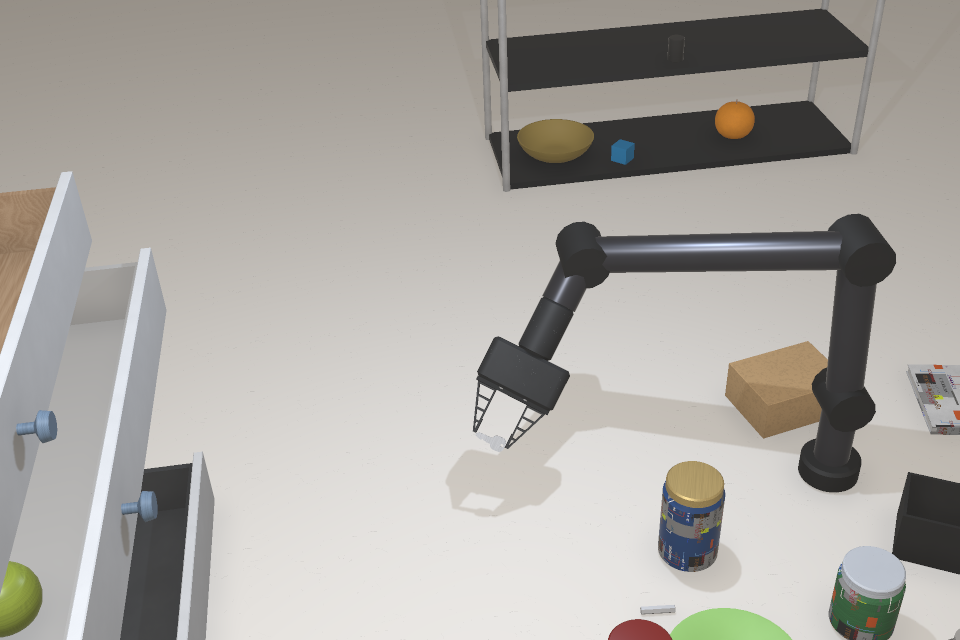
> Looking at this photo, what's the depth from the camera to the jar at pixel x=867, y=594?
About 1.23 meters.
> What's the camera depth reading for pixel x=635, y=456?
Its depth is about 1.55 meters.
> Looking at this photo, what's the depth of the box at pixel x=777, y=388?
I'd estimate 1.56 meters.
